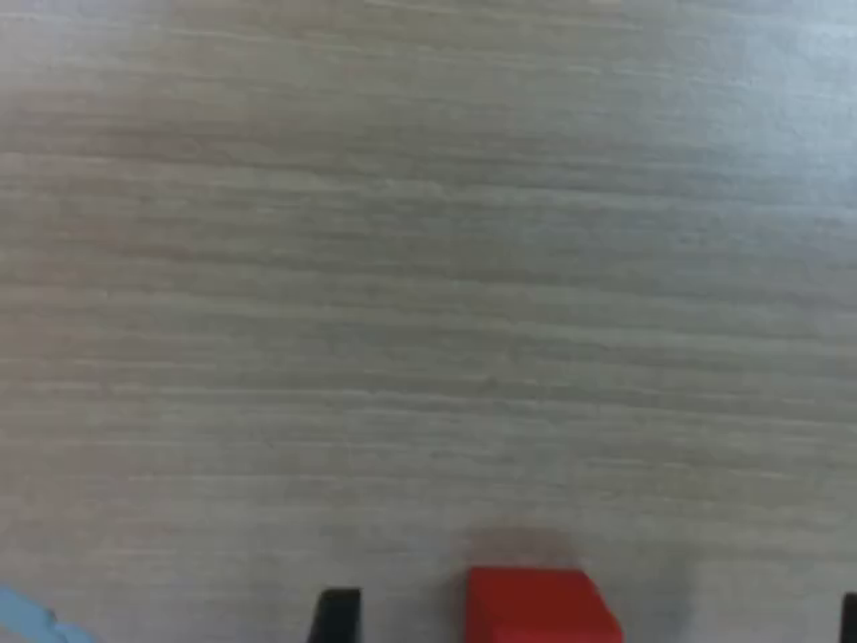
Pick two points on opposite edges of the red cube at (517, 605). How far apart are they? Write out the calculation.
Real size: about 2.7 cm
Endpoints: (468, 605), (605, 605)
Size in pixels = 605 - 468 = 137 px
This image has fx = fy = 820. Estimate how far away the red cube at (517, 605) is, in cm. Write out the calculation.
Depth = focal length * real size / size in pixels = 820 * 2.7 / 137 = 16.2 cm
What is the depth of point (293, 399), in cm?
16.1
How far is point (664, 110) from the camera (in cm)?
15.7
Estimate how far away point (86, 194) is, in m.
0.150
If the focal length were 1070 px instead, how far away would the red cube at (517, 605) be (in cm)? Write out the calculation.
Depth = focal length * real size / size in pixels = 1070 * 2.7 / 137 = 21.1 cm
